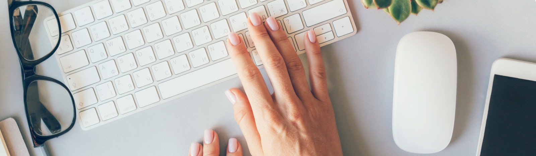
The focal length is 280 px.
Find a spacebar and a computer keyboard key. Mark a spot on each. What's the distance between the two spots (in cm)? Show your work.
Spacebar: at (197, 79), depth ≈ 25.9 cm
Computer keyboard key: at (82, 78), depth ≈ 26.3 cm
Offset across the image ≈ 11.1 cm
Depth offset = 26.3 - 25.9 = 0.4 cm
Total distance = √(offset across the image² + depth offset²) = √(11.1² + 0.4²) = 11.1 cm
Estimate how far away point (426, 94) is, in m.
0.246
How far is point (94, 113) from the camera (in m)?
0.268
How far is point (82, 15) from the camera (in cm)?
25.7
